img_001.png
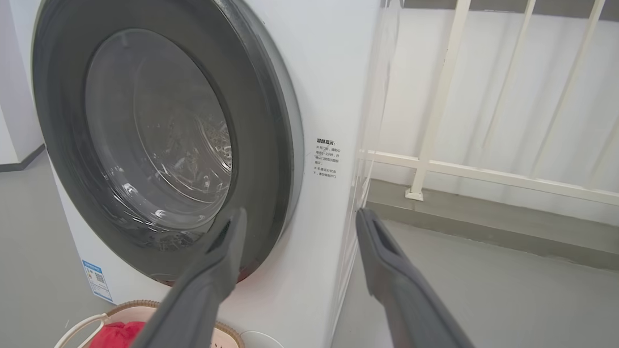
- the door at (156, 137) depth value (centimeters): 47
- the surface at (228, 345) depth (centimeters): 48
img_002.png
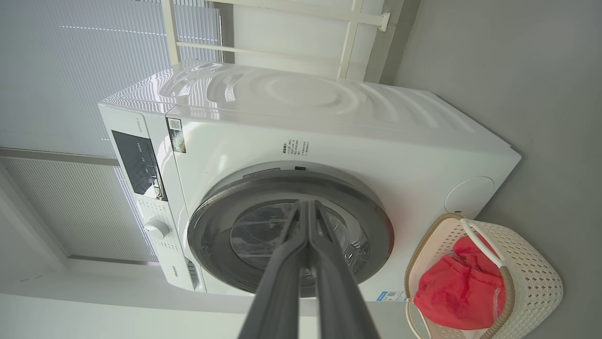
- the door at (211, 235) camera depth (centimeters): 50
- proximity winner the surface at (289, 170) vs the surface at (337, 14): surface at (289, 170)
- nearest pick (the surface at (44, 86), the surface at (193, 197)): surface at (193, 197)
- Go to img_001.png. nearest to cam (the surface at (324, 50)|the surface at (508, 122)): surface at (324, 50)
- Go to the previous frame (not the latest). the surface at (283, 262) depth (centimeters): 42
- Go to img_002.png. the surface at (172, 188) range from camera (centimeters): 48
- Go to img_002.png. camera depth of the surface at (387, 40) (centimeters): 105
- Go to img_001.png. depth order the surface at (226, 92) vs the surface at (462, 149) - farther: surface at (462, 149)
